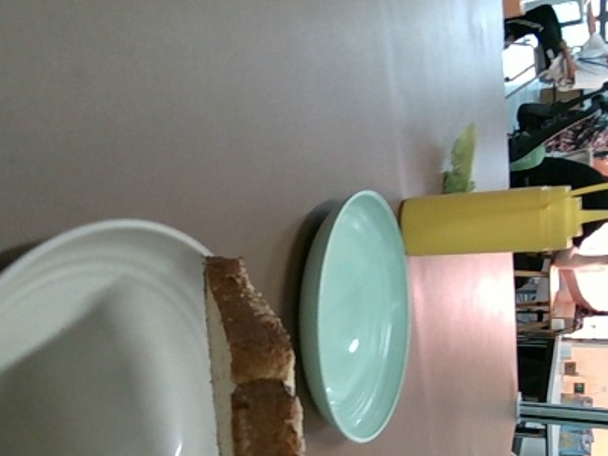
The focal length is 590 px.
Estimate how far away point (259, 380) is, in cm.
14.6
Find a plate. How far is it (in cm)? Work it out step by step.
Position in the image: (355, 296)
Edge pixels: (350, 199), (360, 441)
Size in the image = √((360 − 350)² + (441 − 199)²) = 242 px
Actual size ≈ 19.5 cm
Distance from the camera = focal length × actual size ÷ size in the image = 590 × 19.5 ÷ 242 = 47.5 cm
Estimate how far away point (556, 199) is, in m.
0.563
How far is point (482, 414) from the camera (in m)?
1.120
